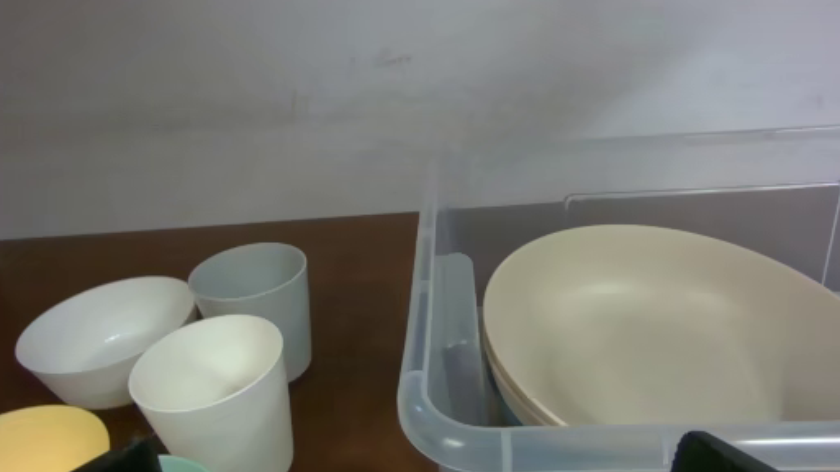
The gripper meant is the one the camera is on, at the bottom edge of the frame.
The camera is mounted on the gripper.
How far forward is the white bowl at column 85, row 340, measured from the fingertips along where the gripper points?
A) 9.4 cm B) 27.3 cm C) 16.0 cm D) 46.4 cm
B) 27.3 cm
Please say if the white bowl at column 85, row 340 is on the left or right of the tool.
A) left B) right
A) left
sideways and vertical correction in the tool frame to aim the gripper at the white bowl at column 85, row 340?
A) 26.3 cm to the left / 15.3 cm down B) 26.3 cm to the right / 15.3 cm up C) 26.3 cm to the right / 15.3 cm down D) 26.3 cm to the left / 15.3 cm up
A) 26.3 cm to the left / 15.3 cm down
